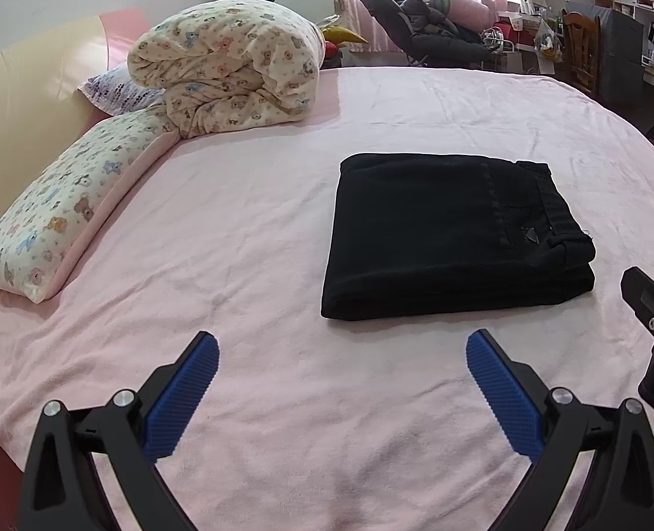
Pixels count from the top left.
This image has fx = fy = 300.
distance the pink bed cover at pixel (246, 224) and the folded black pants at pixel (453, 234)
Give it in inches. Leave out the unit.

10.9

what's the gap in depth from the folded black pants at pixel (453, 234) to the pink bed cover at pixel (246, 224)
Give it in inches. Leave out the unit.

5.1

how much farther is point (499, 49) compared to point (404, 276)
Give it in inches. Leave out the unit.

44.2

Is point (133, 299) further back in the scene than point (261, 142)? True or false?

False.

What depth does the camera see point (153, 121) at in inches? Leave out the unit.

24.2

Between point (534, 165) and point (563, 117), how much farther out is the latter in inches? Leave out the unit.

10.9

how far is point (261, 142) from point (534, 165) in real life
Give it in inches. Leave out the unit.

21.1

